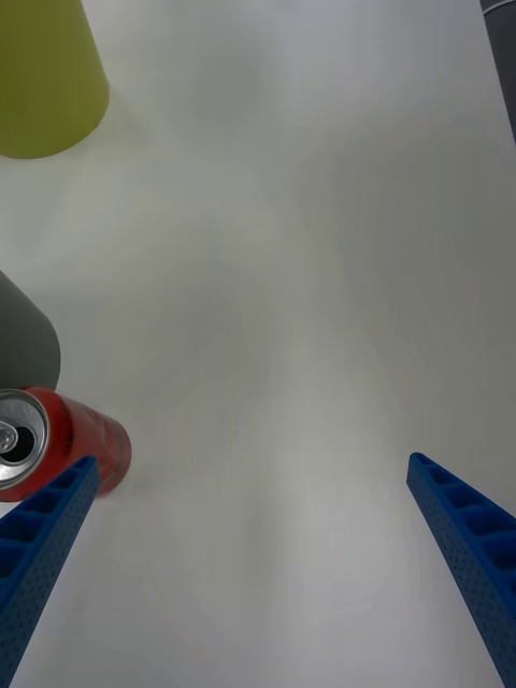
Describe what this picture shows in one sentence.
Two blue gripper fingers reach over a mostly empty pale surface, with an opened red can, a grey object and a yellow-green object along the left side.
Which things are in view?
Red can, grey object, yellow-green object, blue gripper fingers, pale surface
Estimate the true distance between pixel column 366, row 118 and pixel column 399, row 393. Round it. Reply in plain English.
In the real scene, pixel column 366, row 118 and pixel column 399, row 393 are separated by 0.30 meters, point to point.
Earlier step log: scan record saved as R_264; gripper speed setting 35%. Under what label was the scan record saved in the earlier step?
R_264
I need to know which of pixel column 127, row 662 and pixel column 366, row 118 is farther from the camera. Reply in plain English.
Looking at pixel column 127, row 662 and pixel column 366, row 118, the one further back is pixel column 366, row 118.
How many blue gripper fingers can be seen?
Two
